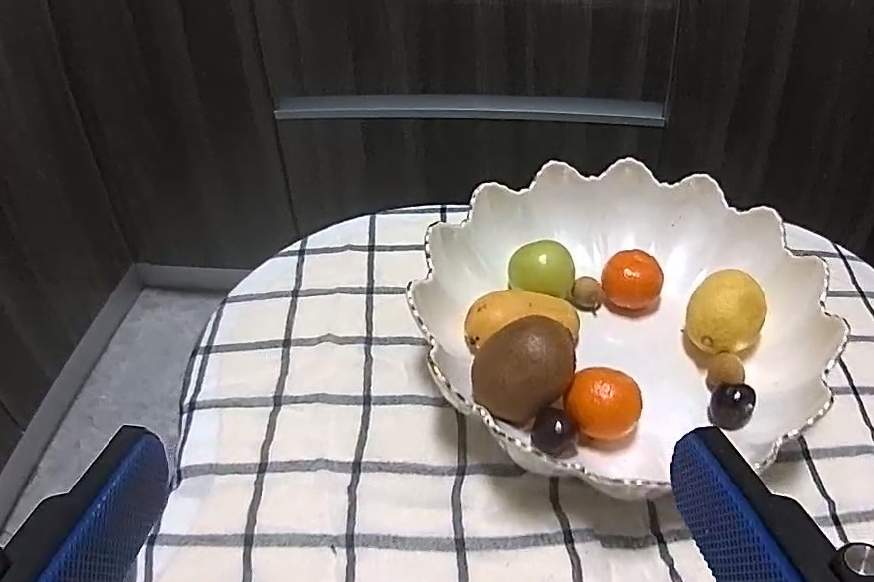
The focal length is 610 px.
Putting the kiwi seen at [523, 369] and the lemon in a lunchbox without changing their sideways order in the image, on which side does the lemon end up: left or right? right
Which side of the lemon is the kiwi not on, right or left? right
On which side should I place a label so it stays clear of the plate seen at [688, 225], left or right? left
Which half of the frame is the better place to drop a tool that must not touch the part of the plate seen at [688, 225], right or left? left
